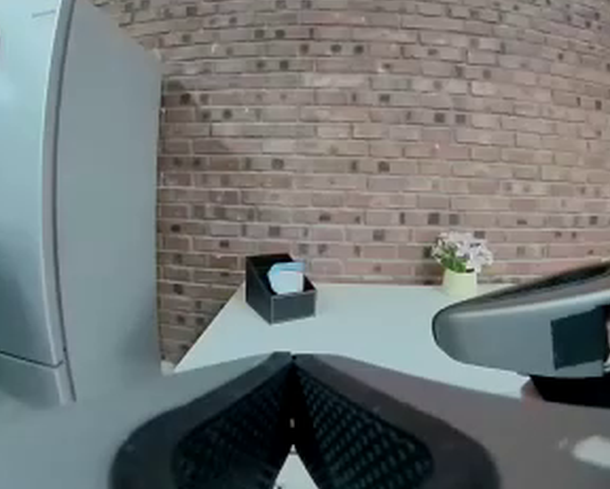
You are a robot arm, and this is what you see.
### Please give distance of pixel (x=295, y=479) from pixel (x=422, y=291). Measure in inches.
Approximately 30.6 inches

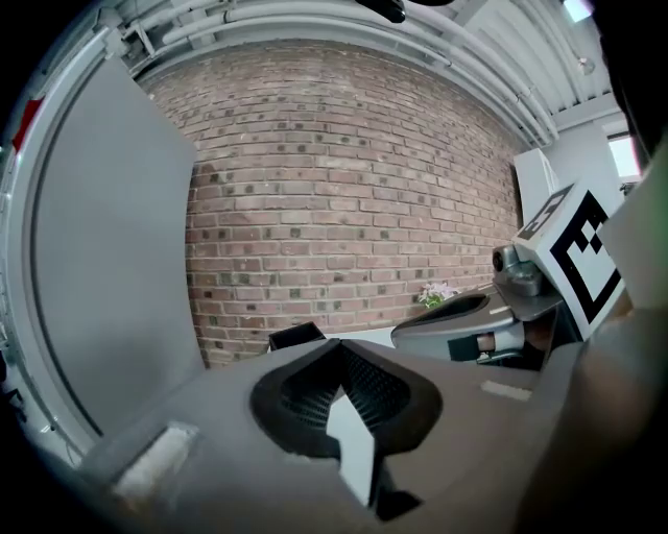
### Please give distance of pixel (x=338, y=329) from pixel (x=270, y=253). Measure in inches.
Approximately 15.9 inches

